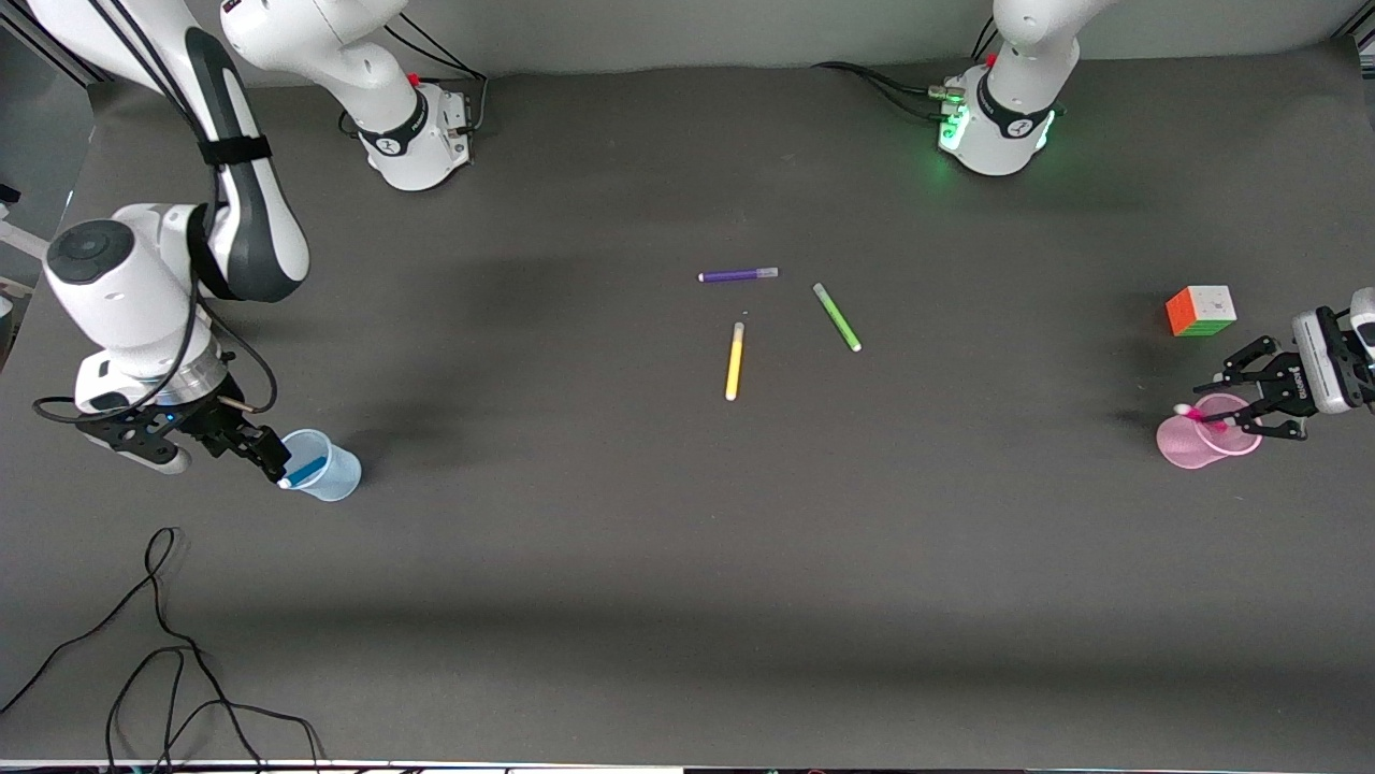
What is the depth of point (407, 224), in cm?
124.2
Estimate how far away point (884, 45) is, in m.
1.309
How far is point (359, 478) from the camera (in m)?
1.079
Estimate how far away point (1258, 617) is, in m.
0.954
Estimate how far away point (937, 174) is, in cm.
122.8
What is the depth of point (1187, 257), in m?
1.152
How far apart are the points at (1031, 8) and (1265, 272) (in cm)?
63.7
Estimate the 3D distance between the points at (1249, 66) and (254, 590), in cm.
190.6
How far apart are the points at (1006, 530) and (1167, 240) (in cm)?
58.5
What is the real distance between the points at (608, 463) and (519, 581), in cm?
21.3
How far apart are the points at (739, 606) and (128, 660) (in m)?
0.878
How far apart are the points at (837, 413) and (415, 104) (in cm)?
84.8
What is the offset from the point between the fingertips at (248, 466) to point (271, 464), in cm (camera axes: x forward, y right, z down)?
-6.5, 6.7, -0.9
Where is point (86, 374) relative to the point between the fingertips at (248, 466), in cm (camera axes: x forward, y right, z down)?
-17.9, -5.1, -11.2
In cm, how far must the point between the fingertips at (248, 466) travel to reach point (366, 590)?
25.2
